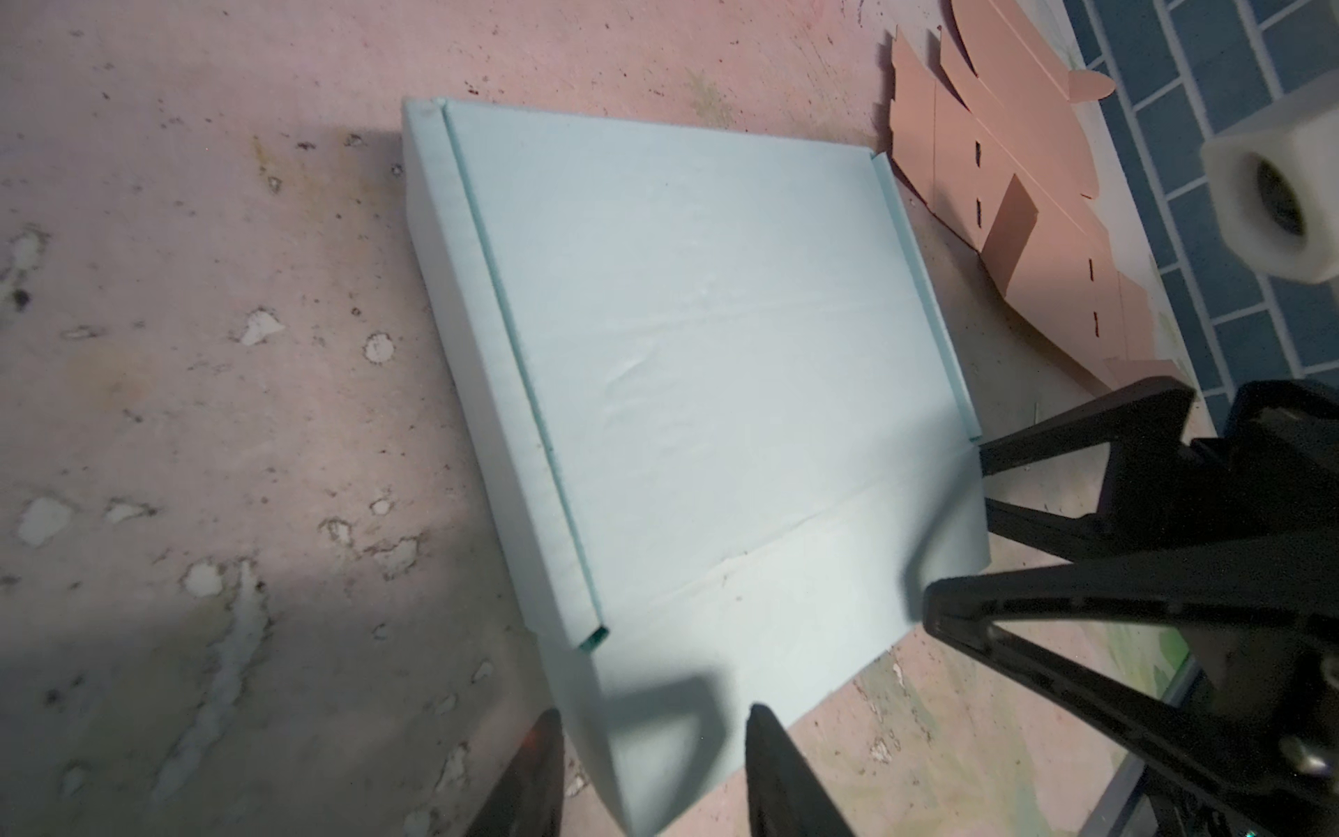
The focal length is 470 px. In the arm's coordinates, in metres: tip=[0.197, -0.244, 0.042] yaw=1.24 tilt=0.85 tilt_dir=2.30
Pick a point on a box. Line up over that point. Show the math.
Box: pixel (723, 347)
Spot straight below the gripper: (647, 730)
Error right in the image ≈ 0.018 m
Error up in the image ≈ 0.079 m
Image right, in the arm's axes = (cos(yaw), sin(yaw)) = (cos(1.24), sin(1.24)) = (0.325, 0.946)
Image up, in the arm's axes = (-sin(yaw), cos(yaw)) = (-0.946, 0.325)
Move = error right * image right + error up * image up = 0.018 * (0.325, 0.946) + 0.079 * (-0.946, 0.325) = (-0.069, 0.043) m
New position = tip + move = (0.197, -0.244) + (-0.069, 0.043) = (0.128, -0.201) m
Distance to move = sqrt((-0.069)^2 + 0.043^2) = 0.081 m
Lined up before moving (within 0.02 m)? 0.081 >= 0.02, so no
